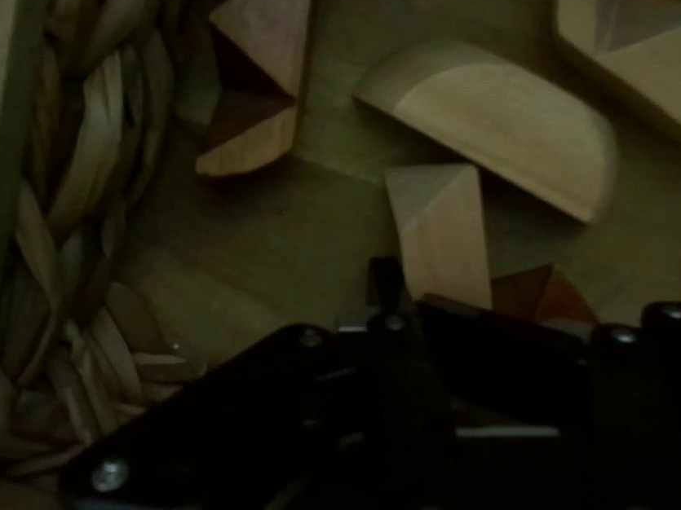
Query: What would a ruler say the pale half-round block seen at (492, 128) is, lengthwise?
Options: 12 cm | 6 cm
Result: 6 cm
Query: From the camera, how far is the pale half-round block seen at (492, 128)?
Options: 61 cm | 14 cm | 37 cm | 23 cm
Result: 14 cm
Query: Determine whether the pale half-round block seen at (492, 128) is narrower than 1 cm.
Options: No | Yes
Result: No
Query: For this image, determine the depth of the pale narrow block seen at (441, 241).
Options: 14 cm | 9 cm | 5 cm | 23 cm
Result: 14 cm
